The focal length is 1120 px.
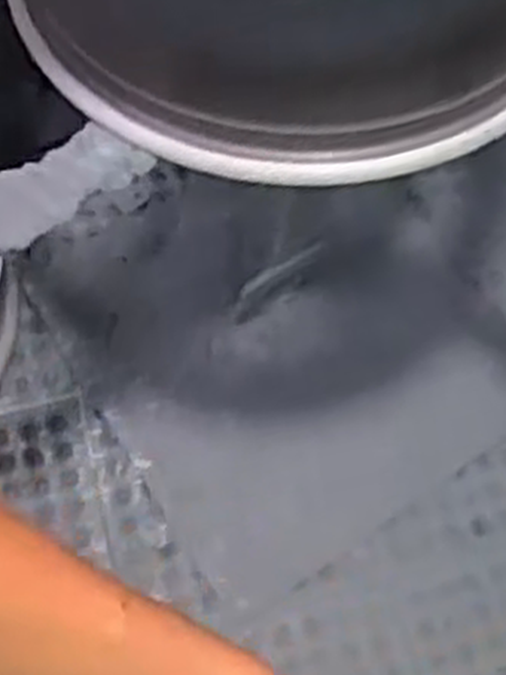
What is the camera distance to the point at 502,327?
1.567 m

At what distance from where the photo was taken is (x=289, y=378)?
152.0 cm

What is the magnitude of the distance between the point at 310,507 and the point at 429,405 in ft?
0.699

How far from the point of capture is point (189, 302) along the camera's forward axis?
160.2cm

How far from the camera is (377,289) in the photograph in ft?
5.208

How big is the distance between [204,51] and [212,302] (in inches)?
35.50

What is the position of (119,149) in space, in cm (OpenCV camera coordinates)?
(-8.7, -12.2, 72.0)

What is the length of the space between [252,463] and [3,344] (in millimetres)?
360

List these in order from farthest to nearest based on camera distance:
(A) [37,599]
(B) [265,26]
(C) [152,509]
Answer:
(C) [152,509]
(B) [265,26]
(A) [37,599]

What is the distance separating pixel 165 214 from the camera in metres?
1.559

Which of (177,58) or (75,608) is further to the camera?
(177,58)

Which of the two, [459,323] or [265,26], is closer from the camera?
[265,26]

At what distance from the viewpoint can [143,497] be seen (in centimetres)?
144.5

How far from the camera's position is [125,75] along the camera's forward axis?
73.2 cm

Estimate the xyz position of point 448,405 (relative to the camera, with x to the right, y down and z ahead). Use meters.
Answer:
(0.261, 0.088, 1.523)

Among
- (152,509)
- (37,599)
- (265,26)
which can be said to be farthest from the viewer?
(152,509)

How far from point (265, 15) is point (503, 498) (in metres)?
0.960

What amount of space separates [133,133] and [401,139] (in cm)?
17.3

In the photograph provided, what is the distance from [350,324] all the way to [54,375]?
1.340 ft

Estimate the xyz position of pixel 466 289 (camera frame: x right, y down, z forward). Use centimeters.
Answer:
(30.0, -6.9, 158.2)

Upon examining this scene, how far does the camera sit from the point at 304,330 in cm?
153.5

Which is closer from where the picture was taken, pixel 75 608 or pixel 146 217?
pixel 75 608

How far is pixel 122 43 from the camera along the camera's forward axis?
718mm
